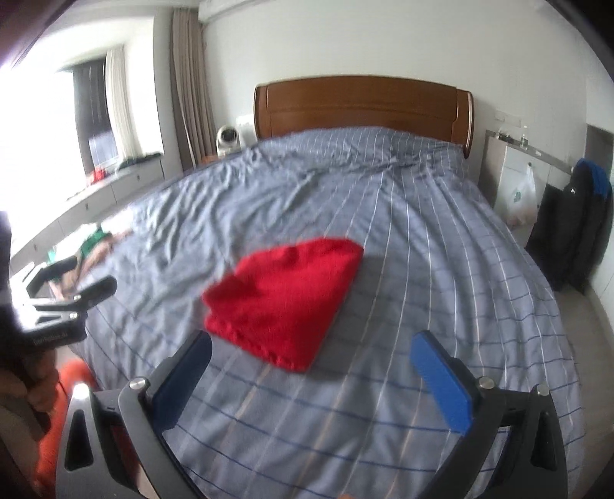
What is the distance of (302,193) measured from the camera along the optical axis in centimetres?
77.9

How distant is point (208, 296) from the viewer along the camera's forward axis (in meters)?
0.324

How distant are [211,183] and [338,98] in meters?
1.300

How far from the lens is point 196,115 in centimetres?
193.8

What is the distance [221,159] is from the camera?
1.396 metres

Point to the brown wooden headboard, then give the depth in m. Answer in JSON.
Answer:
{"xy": [361, 108], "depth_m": 1.518}

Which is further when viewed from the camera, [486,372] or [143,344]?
[143,344]

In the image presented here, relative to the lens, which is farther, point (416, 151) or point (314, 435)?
point (416, 151)

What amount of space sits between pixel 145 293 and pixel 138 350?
0.147 meters

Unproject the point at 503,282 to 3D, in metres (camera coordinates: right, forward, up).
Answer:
(0.413, 0.372, -0.042)

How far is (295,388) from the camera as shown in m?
0.263

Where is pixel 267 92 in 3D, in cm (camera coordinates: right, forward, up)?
(-37.3, 169.2, 153.4)

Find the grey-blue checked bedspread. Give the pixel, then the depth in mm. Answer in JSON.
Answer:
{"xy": [422, 269], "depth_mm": 438}

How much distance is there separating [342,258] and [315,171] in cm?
72.6

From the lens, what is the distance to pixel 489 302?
0.340 metres

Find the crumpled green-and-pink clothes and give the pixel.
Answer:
(92, 246)

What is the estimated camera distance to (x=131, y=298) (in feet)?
1.293

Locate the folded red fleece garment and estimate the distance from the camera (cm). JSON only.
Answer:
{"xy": [286, 298], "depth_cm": 33.7}

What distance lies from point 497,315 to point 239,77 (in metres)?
2.663

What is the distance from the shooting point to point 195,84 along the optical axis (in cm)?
177.2

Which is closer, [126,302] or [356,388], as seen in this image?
[356,388]
